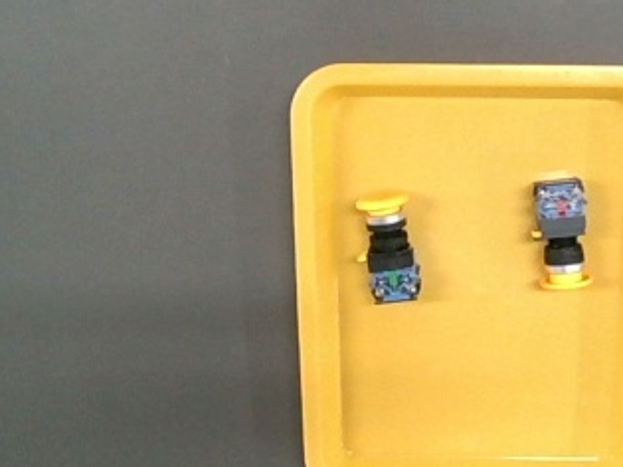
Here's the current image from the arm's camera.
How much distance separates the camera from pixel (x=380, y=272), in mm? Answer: The camera is 551 mm from pixel (x=380, y=272).
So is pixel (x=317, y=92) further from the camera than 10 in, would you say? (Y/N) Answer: Y
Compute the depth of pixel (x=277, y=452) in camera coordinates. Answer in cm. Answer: Roughly 63 cm from the viewpoint.
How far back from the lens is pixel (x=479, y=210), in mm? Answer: The camera is 560 mm from pixel (x=479, y=210).
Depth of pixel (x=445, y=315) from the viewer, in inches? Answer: The depth is 23 in.
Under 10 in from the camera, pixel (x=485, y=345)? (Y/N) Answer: N
